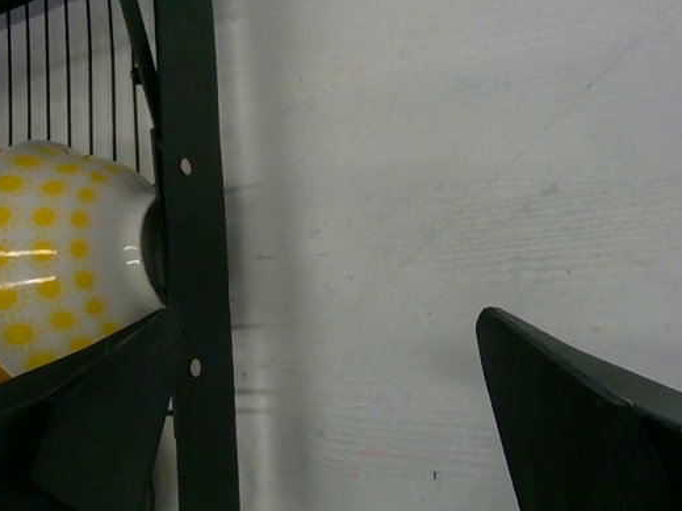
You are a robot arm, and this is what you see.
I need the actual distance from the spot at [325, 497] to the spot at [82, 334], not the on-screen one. Just about 14.9 centimeters.
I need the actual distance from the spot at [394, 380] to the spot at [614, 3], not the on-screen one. Just about 20.4 centimeters.
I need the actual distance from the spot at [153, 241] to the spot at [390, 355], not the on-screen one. Just about 12.7 centimeters.
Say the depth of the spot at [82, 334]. It's 20.6 centimeters away.
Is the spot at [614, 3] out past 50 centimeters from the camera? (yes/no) No.
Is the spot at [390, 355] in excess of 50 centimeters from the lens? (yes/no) No.
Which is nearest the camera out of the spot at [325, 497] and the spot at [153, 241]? It's the spot at [153, 241].
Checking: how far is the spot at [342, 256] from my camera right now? Maybe 27.4 centimeters.
